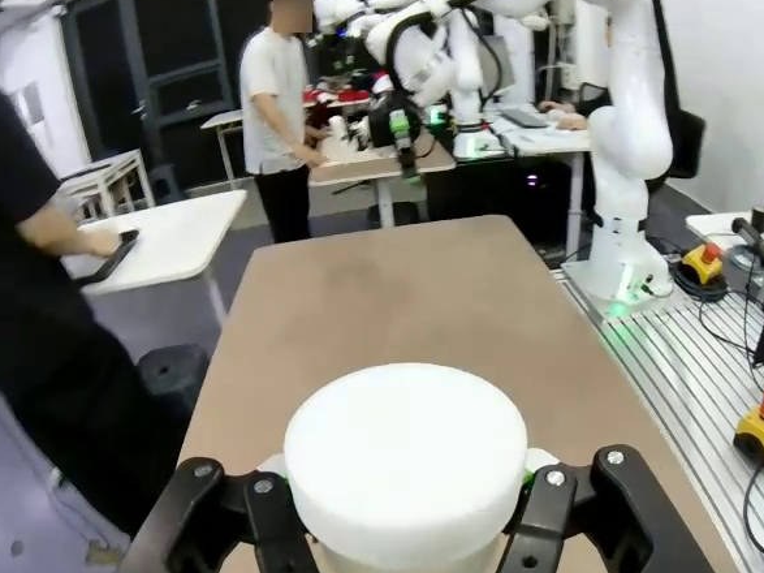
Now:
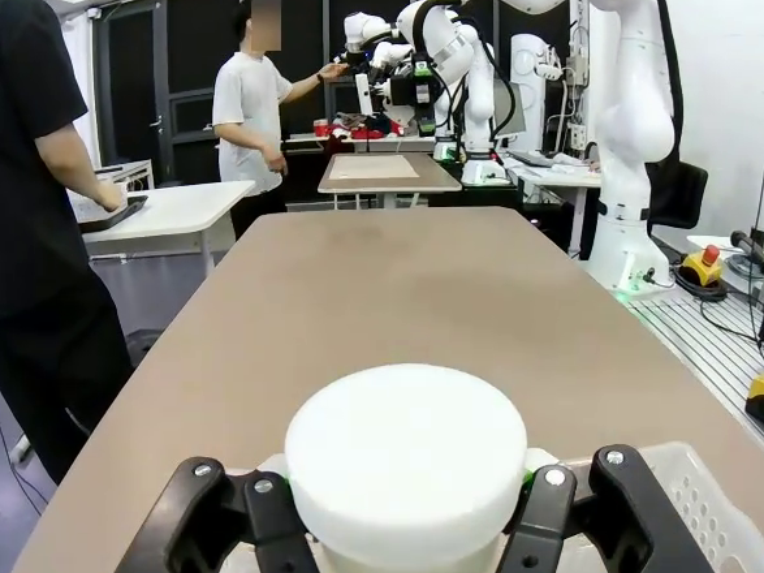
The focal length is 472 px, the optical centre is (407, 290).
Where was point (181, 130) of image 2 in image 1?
[165, 113]
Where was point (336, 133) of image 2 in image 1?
[322, 98]
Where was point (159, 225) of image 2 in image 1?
[156, 271]
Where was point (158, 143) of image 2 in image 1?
[143, 129]
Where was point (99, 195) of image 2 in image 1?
[92, 249]
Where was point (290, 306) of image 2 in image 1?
[298, 398]
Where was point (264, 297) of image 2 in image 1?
[272, 385]
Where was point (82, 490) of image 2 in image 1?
out of view
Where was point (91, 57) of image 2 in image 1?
[63, 56]
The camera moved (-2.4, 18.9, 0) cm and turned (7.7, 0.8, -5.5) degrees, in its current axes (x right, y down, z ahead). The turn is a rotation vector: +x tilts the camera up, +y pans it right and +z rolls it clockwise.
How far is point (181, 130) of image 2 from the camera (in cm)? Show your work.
In image 1: (165, 113)
Lens distortion: too large to triangulate
Estimated depth ≈ 447.4 cm
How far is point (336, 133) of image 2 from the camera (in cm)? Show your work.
In image 1: (322, 98)
Lens distortion: too large to triangulate
Estimated depth ≈ 397.7 cm
